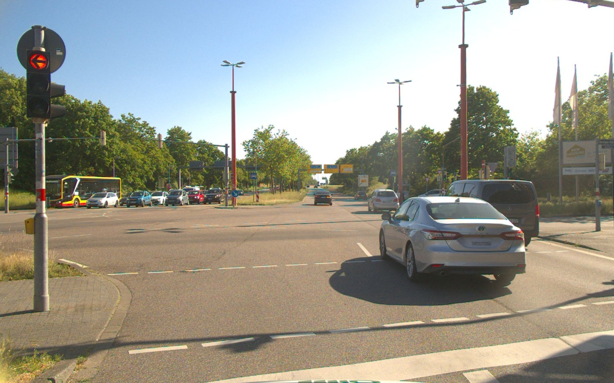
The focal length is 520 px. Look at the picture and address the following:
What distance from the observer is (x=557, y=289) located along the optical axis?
27.1 ft

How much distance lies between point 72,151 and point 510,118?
2147 inches

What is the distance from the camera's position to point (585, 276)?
968 centimetres

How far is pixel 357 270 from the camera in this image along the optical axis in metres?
10.2

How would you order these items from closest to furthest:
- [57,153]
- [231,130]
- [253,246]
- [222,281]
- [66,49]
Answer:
1. [66,49]
2. [222,281]
3. [253,246]
4. [231,130]
5. [57,153]

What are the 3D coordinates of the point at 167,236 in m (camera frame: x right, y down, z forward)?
(-4.72, 1.52, 16.83)

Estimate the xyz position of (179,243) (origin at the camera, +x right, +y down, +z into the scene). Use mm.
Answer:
(-3856, 1516, 14984)

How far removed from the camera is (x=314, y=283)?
28.8ft

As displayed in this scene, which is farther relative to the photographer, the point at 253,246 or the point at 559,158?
the point at 559,158

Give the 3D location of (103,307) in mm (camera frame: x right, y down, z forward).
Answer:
(-2788, 1524, 6909)

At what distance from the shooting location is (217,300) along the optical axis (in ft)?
24.9

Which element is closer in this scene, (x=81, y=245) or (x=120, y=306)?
(x=120, y=306)

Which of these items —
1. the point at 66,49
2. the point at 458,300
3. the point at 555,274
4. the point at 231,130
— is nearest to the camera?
the point at 66,49

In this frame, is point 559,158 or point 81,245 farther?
point 559,158

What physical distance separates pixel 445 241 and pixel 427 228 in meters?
0.66

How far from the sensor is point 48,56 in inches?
250

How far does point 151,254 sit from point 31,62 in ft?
22.2

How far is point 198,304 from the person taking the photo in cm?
730

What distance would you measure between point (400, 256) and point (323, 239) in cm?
609

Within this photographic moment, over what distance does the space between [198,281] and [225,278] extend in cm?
62

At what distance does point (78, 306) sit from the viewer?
6.91 m

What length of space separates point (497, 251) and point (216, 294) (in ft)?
14.2

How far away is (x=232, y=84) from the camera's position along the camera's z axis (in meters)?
47.8
